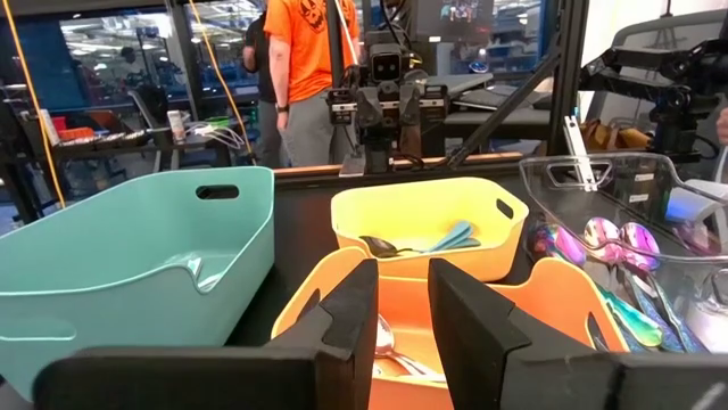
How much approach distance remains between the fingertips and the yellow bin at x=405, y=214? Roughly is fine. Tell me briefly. 37 cm in the pointing direction.
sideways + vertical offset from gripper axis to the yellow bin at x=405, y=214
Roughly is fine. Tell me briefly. You'd move 4 cm to the right and 12 cm down.
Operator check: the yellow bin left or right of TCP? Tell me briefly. The yellow bin? right.
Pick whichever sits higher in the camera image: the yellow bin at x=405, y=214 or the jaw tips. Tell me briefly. The yellow bin at x=405, y=214 is higher in the camera image.
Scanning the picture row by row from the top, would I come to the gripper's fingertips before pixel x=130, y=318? Yes.
